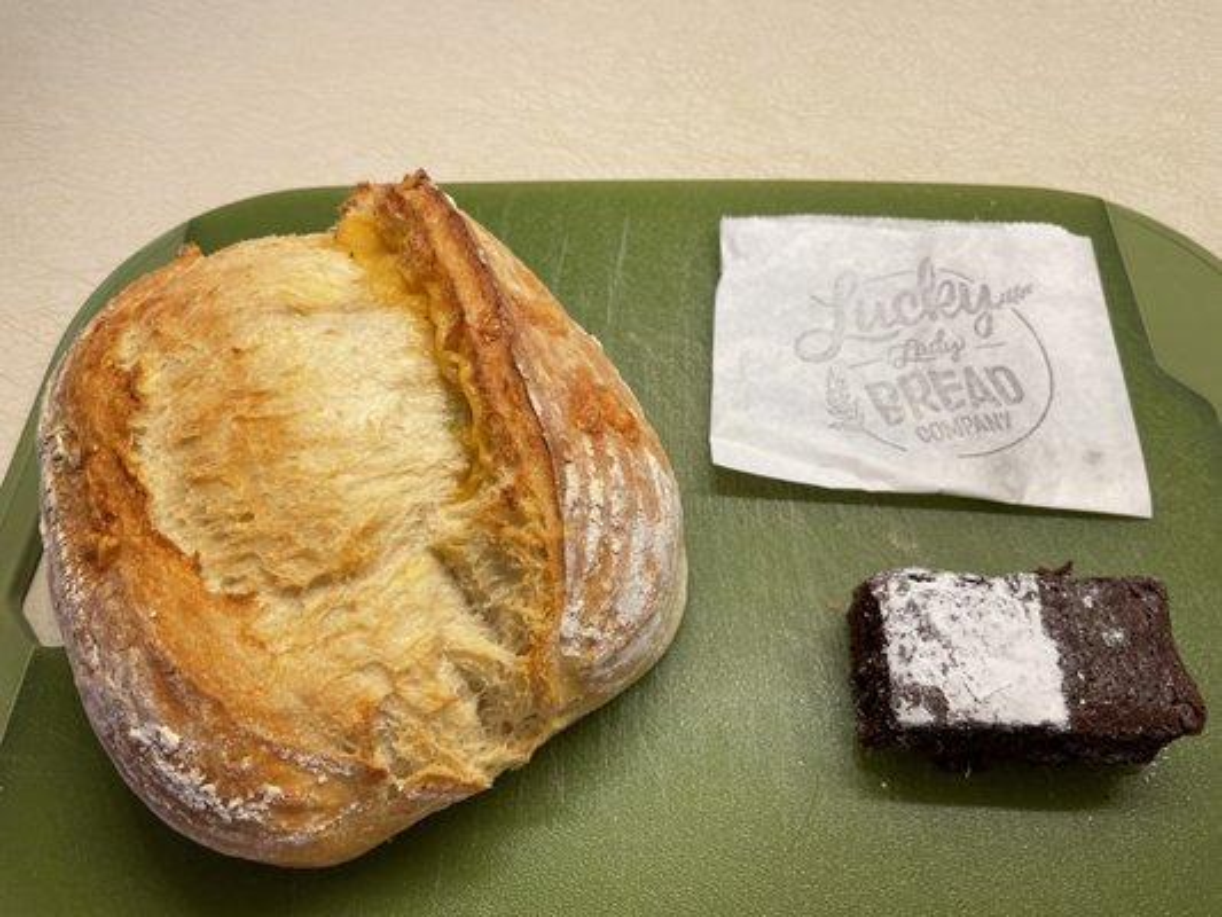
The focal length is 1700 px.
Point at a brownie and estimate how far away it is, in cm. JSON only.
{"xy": [1019, 668], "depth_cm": 50.9}
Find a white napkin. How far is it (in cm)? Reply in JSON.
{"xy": [922, 363], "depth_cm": 59.5}
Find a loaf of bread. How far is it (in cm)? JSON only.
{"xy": [349, 526], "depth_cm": 48.7}
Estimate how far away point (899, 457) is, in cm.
57.6
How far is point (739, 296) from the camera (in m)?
0.61
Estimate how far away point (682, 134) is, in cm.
75.0
